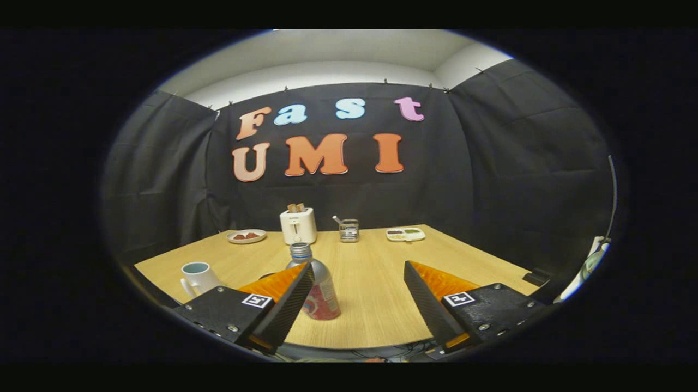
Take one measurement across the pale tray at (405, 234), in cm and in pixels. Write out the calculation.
Physical span ≈ 18.8 cm
Opposite edges: (385, 234), (425, 234)
Span in pixels = 425 − 385 = 40 px
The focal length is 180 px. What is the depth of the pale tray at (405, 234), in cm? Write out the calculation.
Depth = focal length × physical span ÷ span in pixels = 180 × 18.8 ÷ 40 = 84.6 cm
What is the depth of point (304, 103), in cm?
102.5
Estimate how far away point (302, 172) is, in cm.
103.5
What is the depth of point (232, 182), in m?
1.046
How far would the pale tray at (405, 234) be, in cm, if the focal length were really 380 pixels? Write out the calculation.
Depth = focal length × physical span ÷ span in pixels = 380 × 18.8 ÷ 40 = 178.6 cm
